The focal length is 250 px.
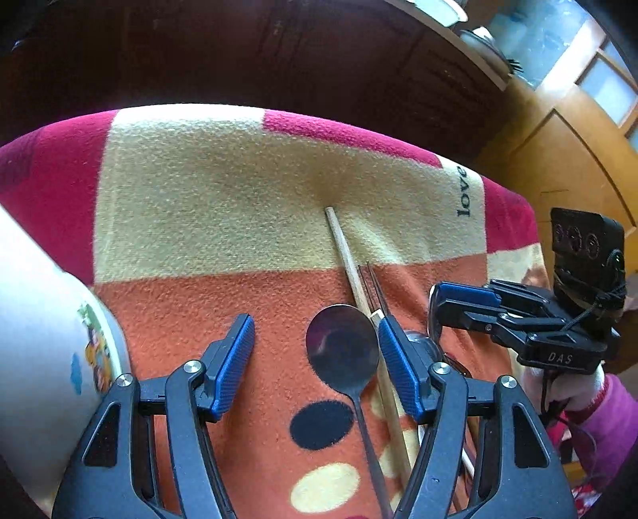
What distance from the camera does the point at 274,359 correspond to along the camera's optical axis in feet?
0.397

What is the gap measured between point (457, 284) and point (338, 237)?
10.4cm

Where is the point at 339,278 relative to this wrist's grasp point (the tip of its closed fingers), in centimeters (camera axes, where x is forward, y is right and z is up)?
(2.3, 1.5, 2.4)

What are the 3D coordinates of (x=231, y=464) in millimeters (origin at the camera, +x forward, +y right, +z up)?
(85, -41, -99)

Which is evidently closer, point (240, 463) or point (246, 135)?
point (240, 463)

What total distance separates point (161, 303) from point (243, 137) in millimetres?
101

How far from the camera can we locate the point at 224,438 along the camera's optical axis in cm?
9.1

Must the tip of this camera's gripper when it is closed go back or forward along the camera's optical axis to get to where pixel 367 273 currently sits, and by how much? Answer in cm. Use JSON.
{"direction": "forward", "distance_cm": 3.1}

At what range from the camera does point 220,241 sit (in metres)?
0.126

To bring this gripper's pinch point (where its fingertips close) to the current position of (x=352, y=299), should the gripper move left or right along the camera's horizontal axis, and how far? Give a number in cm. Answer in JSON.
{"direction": "right", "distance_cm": 2.3}

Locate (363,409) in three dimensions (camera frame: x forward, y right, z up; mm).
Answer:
(123, 28, -86)

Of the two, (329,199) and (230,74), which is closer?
(329,199)

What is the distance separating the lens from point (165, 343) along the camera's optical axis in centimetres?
10.2

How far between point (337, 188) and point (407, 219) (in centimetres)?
6.4

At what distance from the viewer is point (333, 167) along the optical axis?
5.91 inches

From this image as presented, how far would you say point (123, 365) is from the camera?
75mm

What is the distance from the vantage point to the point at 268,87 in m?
0.644

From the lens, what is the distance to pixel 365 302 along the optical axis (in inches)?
5.46

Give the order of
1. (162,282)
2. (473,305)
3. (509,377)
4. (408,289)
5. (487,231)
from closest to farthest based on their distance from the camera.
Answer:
(509,377), (162,282), (473,305), (408,289), (487,231)

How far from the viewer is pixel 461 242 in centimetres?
20.9

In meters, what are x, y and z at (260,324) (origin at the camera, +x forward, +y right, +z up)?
(0.127, -0.030, -0.034)

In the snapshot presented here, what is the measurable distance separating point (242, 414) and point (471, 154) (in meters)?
1.247

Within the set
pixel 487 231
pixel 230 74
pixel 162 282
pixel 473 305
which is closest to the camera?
pixel 162 282

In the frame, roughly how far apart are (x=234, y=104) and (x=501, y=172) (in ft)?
3.554

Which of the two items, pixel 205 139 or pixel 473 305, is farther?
pixel 473 305

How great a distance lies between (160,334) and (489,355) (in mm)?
262

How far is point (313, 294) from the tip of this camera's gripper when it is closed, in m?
0.021
